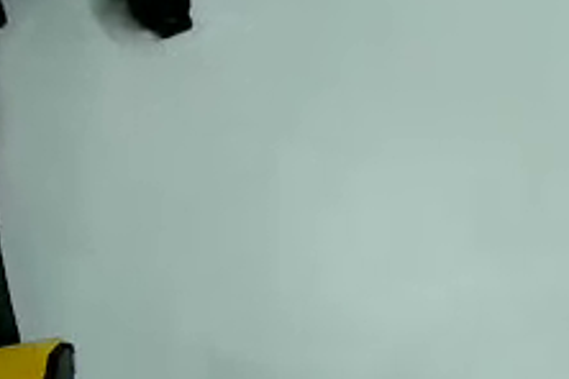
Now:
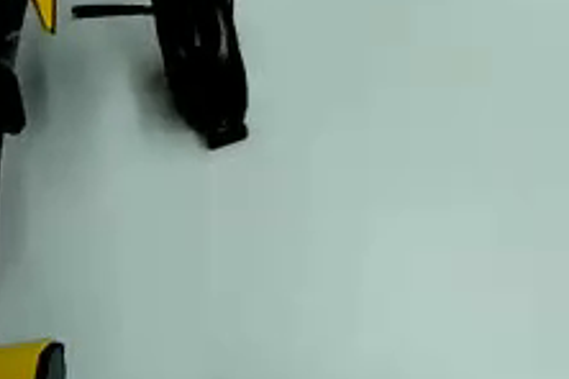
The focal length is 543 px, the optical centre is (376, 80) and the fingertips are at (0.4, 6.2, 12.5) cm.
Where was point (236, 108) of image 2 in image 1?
[183, 9]
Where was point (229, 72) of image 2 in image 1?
out of view
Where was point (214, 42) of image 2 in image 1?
out of view
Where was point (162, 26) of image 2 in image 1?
out of view
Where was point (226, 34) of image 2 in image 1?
out of view
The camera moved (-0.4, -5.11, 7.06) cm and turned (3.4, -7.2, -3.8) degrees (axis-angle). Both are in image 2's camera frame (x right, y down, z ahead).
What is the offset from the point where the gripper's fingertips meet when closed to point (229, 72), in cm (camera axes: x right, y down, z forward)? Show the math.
Match in image 1: out of view, so can't triangulate
Depth ≈ 29.7 cm
Right of the camera ≈ -8.3 cm
Down from the camera ≈ -0.4 cm
From the fingertips = (right, down, depth) − fingertips = (-8.3, -0.4, 29.7) − (0.4, 6.2, 12.5) = (-8.7, -6.6, 17.2) cm
Is that point where the fingertips would close? no
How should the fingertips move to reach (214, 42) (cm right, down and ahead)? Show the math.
Match in image 1: out of view, so can't triangulate
Depth ≈ 29.7 cm
Right of the camera ≈ -9.2 cm
Down from the camera ≈ -2.2 cm
From the fingertips = (right, down, depth) − fingertips = (-9.2, -2.2, 29.7) − (0.4, 6.2, 12.5) = (-9.6, -8.4, 17.2) cm
Is that point where the fingertips would close? no
